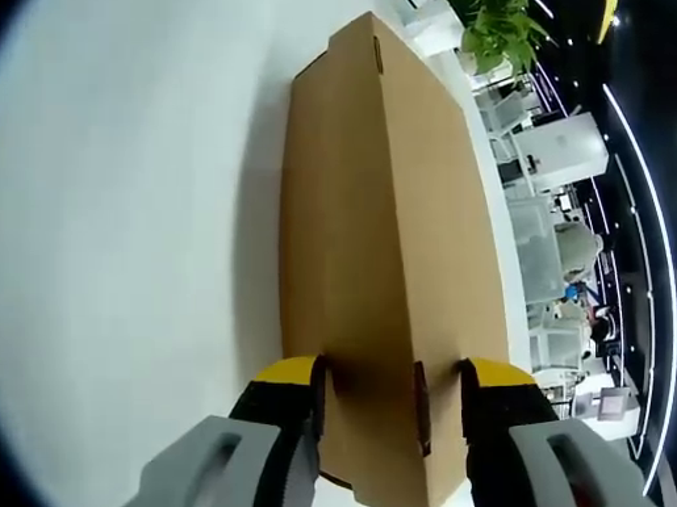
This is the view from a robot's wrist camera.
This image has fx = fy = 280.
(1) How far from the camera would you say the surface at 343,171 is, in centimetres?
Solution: 12.6cm
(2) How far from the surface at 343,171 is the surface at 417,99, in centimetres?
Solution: 7.6cm
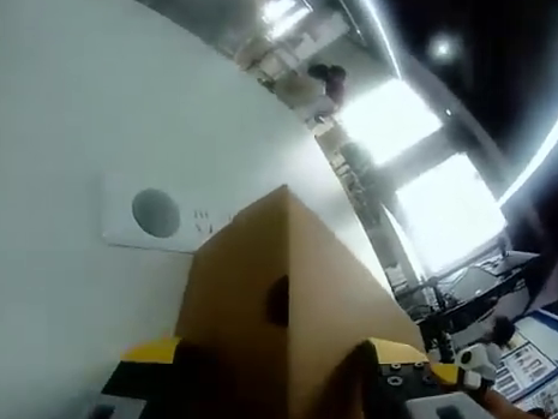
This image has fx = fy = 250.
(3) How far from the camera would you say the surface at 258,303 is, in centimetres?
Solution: 9.8cm
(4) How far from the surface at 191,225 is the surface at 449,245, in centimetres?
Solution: 447.4cm
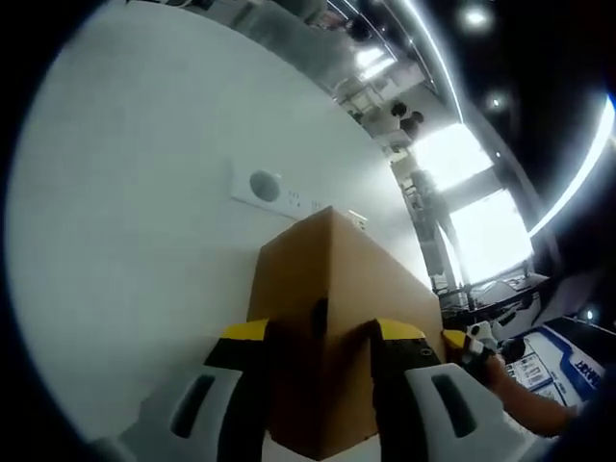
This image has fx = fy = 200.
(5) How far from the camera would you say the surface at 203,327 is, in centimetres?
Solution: 13.0cm
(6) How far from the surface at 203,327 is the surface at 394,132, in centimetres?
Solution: 300.9cm
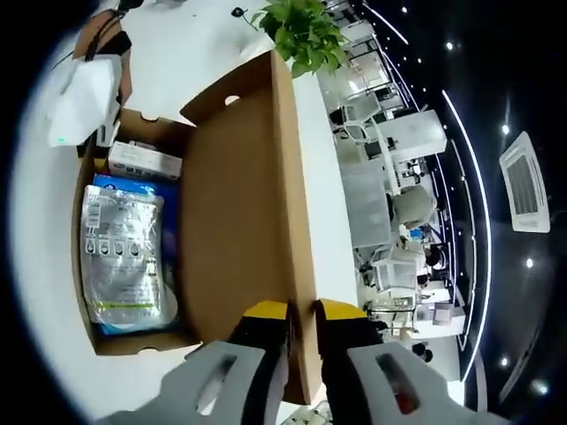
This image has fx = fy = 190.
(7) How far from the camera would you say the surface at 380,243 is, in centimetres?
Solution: 94.3cm
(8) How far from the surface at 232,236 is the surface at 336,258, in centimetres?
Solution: 57.1cm
